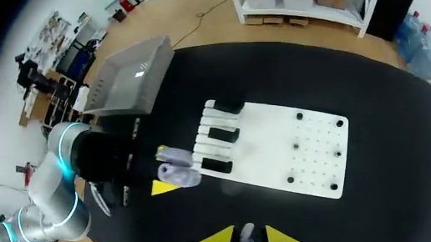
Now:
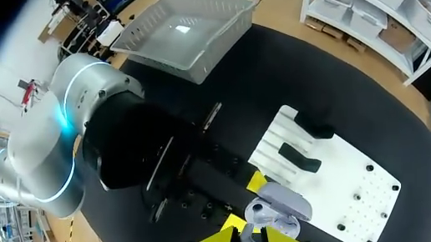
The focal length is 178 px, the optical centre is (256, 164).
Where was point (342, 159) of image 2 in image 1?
[268, 120]
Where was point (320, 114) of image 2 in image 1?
[239, 94]
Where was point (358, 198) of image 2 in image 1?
[298, 147]
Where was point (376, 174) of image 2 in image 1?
[311, 119]
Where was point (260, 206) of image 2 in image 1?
[165, 167]
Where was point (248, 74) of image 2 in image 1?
[179, 91]
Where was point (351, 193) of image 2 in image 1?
[289, 145]
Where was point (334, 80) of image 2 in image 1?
[246, 61]
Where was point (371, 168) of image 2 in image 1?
[300, 115]
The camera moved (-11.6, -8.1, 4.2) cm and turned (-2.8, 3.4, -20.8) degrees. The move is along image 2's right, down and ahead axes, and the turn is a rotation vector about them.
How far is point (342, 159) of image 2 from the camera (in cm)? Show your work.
Match in image 1: (268, 120)
Lens distortion: too large to triangulate
Estimated depth ≈ 28.5 cm
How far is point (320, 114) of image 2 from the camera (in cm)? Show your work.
Match in image 1: (239, 94)
Lens distortion: too large to triangulate
Estimated depth ≈ 30.3 cm
